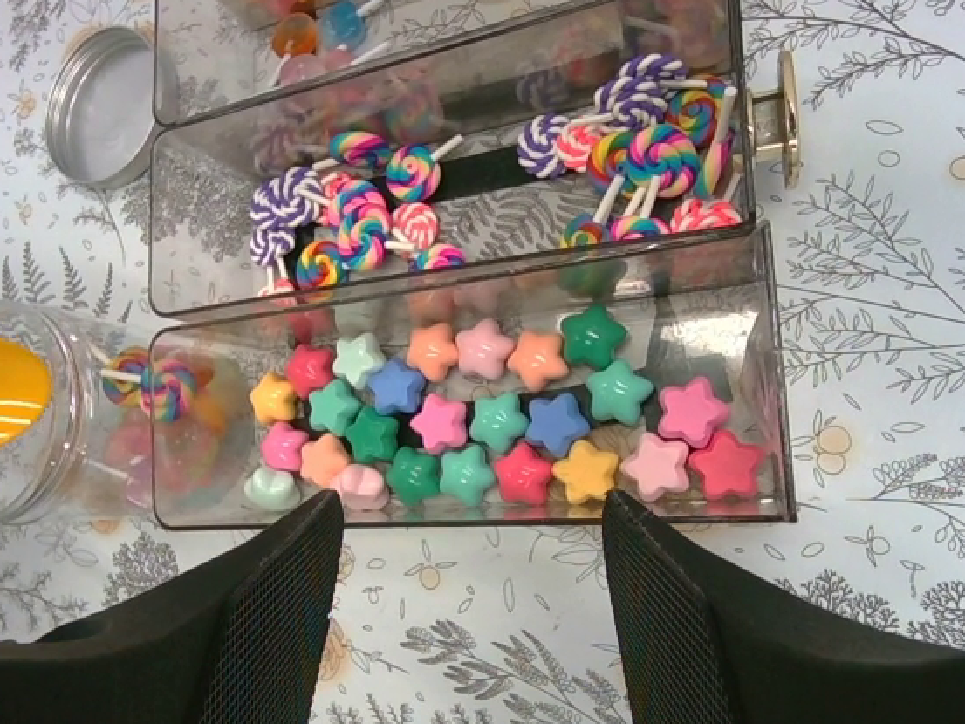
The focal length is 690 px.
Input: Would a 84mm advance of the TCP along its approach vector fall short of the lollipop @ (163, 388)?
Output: yep
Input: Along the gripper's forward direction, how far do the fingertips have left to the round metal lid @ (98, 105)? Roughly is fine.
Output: 30cm
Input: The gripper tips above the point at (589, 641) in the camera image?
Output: yep
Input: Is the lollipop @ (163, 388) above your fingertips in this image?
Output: yep
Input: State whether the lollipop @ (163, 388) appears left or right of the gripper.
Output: left
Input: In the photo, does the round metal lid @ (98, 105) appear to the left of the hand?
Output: yep
